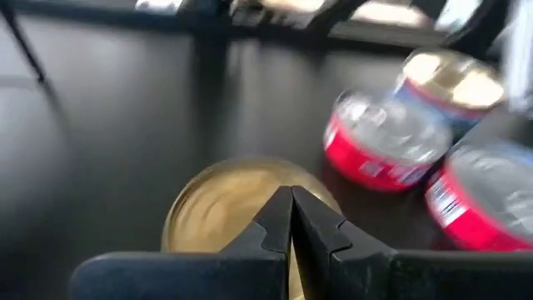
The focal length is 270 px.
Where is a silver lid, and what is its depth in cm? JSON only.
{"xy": [391, 128], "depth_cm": 20.2}
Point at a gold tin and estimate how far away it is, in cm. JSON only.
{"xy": [458, 80], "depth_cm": 23.8}
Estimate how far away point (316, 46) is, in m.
0.344
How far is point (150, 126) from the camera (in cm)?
21.2
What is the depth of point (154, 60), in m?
0.276
